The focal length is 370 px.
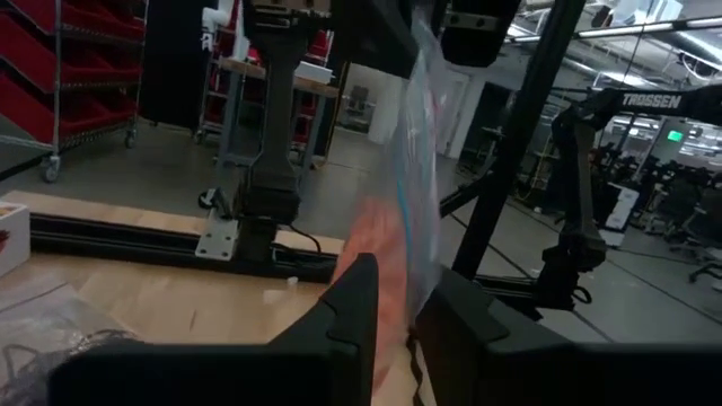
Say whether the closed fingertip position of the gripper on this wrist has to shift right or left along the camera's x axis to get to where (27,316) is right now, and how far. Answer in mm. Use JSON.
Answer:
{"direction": "left", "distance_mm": 305}

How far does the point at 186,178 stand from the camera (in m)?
2.913

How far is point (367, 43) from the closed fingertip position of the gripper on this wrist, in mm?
164

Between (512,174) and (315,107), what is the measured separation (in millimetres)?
2465

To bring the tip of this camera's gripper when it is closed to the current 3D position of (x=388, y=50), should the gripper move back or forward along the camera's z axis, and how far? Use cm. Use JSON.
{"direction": "forward", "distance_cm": 9.7}

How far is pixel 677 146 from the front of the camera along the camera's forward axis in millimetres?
4559

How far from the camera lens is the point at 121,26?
2.628 m

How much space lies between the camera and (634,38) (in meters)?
4.310

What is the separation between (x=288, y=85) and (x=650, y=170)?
5.659 m

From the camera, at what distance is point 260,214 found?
0.517 metres

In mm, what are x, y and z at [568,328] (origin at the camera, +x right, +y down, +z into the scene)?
(1327, 795, 2352)

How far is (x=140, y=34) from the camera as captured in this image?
2911 millimetres

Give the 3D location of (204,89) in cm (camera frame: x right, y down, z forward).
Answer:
(-146.6, -107.7, 335.0)

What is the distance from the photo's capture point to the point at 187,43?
3.267 meters

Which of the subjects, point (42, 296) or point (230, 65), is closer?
point (42, 296)

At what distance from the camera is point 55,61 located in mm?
2082

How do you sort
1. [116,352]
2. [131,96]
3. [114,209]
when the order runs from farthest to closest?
1. [131,96]
2. [114,209]
3. [116,352]

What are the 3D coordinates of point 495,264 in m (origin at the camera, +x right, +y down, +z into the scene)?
(1.101, 0.484, 3.037)

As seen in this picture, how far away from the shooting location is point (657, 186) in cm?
470.9

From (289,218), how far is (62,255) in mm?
296

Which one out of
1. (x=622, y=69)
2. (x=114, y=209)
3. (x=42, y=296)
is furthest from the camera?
(x=622, y=69)

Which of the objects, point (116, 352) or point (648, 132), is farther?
point (648, 132)

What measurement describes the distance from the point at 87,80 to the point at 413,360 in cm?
287.8

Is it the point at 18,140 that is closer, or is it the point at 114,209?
the point at 114,209

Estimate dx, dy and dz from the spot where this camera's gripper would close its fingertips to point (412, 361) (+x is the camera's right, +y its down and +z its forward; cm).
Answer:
(5.1, 17.7, 35.0)

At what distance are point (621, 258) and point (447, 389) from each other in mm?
5370

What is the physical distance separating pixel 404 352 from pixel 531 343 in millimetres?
453
